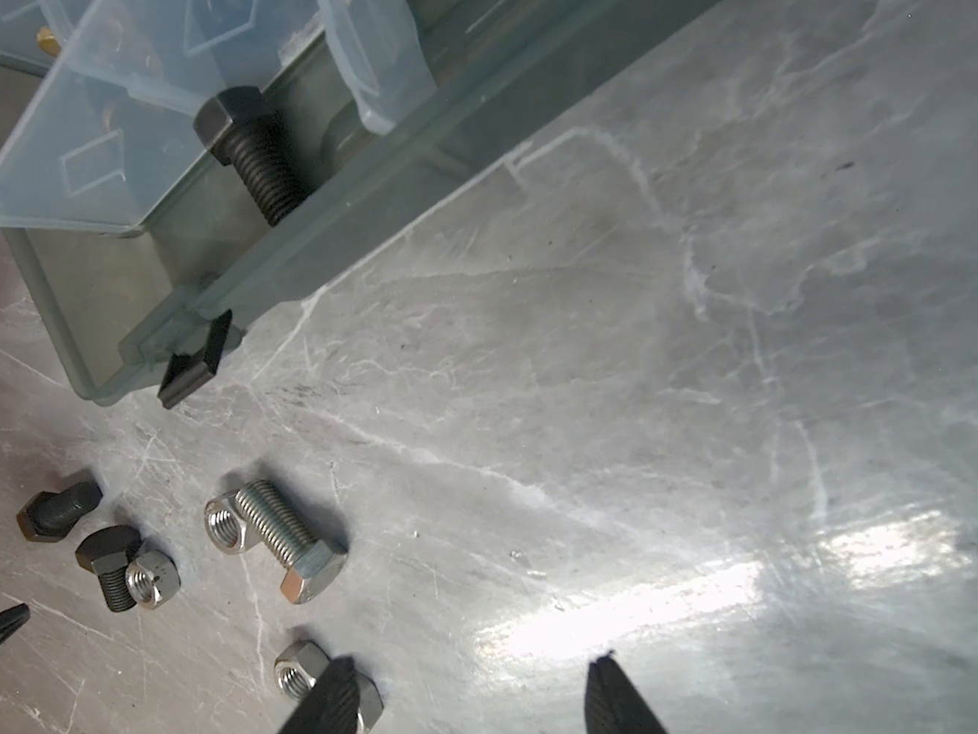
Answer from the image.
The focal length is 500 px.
1. How far apart are the jaw tips and the long silver bolt at [281, 538]? Give it in inches. Tell me briefly.
The long silver bolt at [281, 538] is 5.1 inches away.
